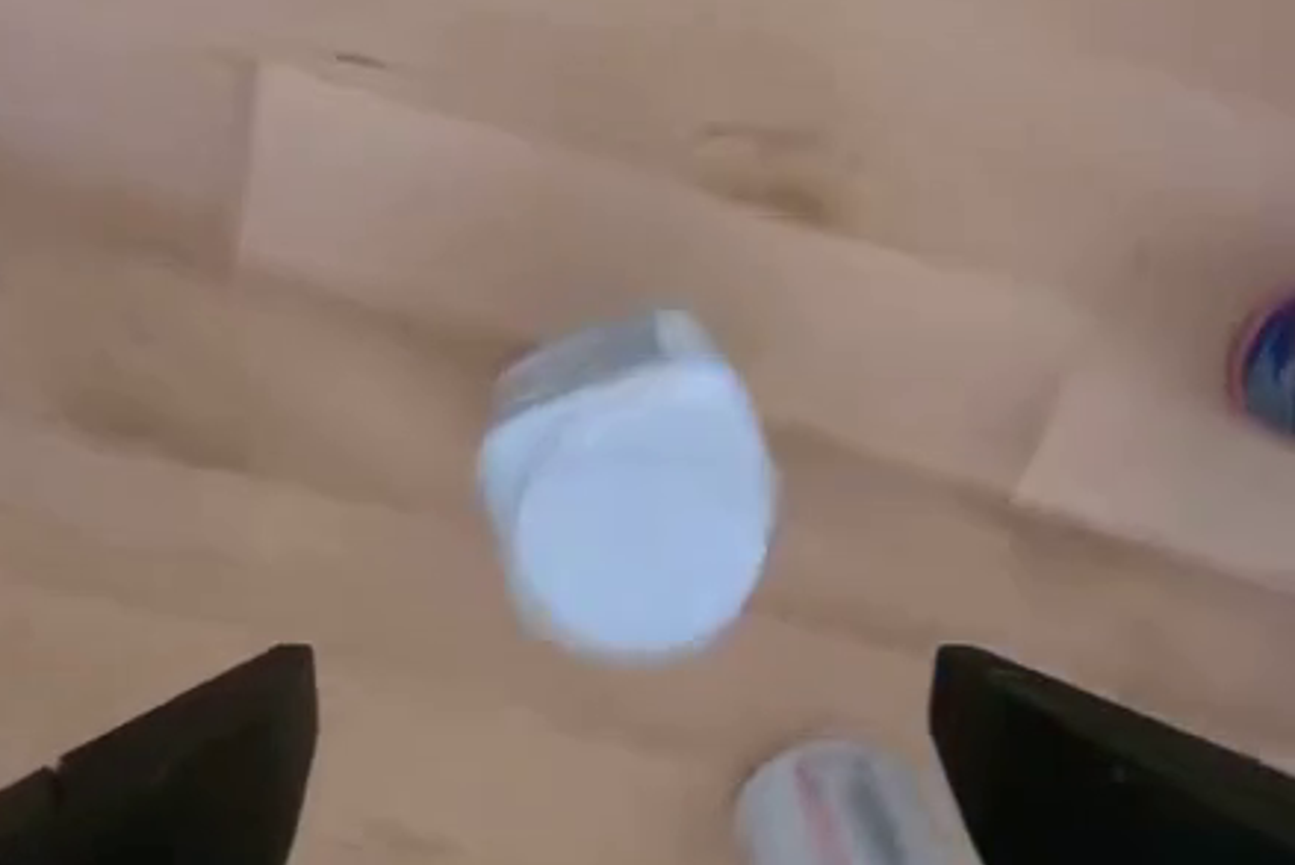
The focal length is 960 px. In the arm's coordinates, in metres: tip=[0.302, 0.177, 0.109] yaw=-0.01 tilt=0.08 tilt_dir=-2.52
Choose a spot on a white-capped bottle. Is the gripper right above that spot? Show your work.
White-capped bottle: at (626, 512)
Where the gripper would land: (632, 535)
Gap right in the image ~ -0.001 m
Gap up in the image ~ 0.003 m
Image right, in the arm's axes = (cos(yaw), sin(yaw)) = (cos(-0.01), sin(-0.01)) = (1.000, -0.010)
Image up, in the arm's axes = (-sin(yaw), cos(yaw)) = (0.010, 1.000)
Move = gap right * image right + gap up * image up = -0.001 * (1.000, -0.010) + 0.003 * (0.010, 1.000) = (-0.001, 0.003) m
Goal = tip + move = (0.302, 0.177) + (-0.001, 0.003) = (0.301, 0.180) m
Distance to move = sqrt((-0.001)**2 + 0.003**2) = 0.003 m
Lined up (within 0.02 m)? 0.003 < 0.02, so yes
